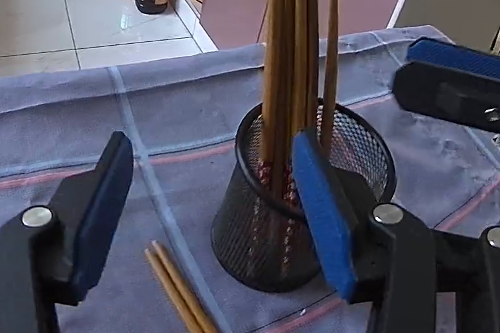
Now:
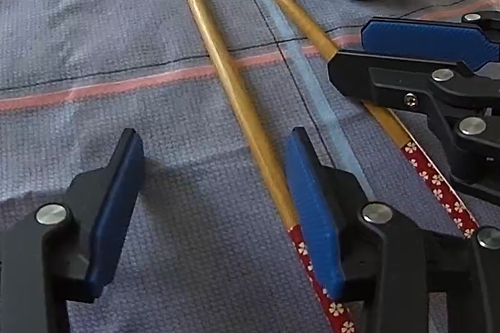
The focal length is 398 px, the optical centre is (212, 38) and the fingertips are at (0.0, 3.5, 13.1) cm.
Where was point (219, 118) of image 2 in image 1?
out of view
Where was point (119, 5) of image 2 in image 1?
[102, 322]
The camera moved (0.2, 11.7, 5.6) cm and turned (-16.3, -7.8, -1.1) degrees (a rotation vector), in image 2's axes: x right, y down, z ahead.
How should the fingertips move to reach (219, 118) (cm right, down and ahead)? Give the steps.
Match in image 1: out of view, so can't triangulate
Estimated depth ≈ 13.6 cm
Right of the camera = (x − centre x) × depth / focal length = (219 − 212) × 13.6 / 398 = 0.2 cm
Down from the camera = (y − centre y) × depth / focal length = (118 − 38) × 13.6 / 398 = 2.7 cm
Offset = (right, down, depth) − fingertips = (0.2, 2.7, 13.6) − (0.0, 3.5, 13.1) = (0.2, -0.8, 0.5) cm
Would the fingertips close on that exact spot? maybe
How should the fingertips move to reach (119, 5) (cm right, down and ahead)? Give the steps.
Match in image 1: (102, 322)
Lens distortion: too large to triangulate
Estimated depth ≈ 16.5 cm
Right of the camera = (x − centre x) × depth / focal length = (119 − 212) × 16.5 / 398 = -3.9 cm
Down from the camera = (y − centre y) × depth / focal length = (5 − 38) × 16.5 / 398 = -1.4 cm
Offset = (right, down, depth) − fingertips = (-3.9, -1.4, 16.5) − (0.0, 3.5, 13.1) = (-3.9, -4.9, 3.4) cm
Would the fingertips close on that exact spot? no
